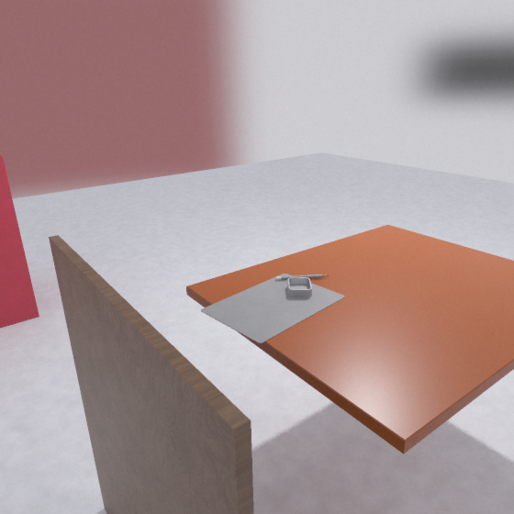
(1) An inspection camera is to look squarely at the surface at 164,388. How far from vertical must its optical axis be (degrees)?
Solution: 90 degrees.
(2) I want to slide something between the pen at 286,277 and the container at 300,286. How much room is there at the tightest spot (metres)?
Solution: 0.03 metres.
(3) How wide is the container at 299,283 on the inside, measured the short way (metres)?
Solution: 0.05 metres.
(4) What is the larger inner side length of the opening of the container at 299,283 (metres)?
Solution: 0.07 metres.
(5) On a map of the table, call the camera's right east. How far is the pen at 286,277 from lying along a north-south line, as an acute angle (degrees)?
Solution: 85 degrees.
